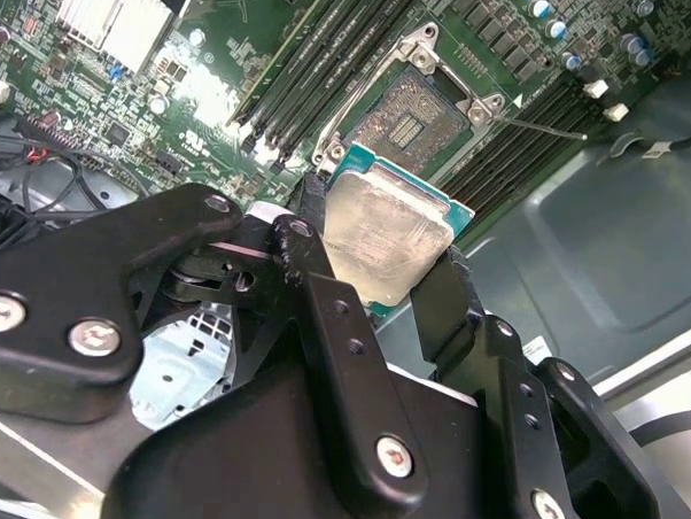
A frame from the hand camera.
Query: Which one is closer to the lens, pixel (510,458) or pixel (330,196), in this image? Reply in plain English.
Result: Of pixel (510,458) and pixel (330,196), the shallower in depth is pixel (510,458).
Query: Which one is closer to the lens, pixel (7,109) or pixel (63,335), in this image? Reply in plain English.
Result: Of pixel (7,109) and pixel (63,335), the shallower in depth is pixel (63,335).
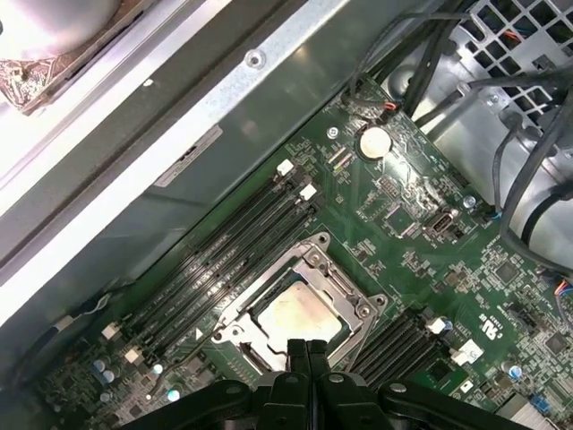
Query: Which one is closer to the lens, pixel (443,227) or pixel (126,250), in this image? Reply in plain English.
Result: Of pixel (443,227) and pixel (126,250), the shallower in depth is pixel (126,250).
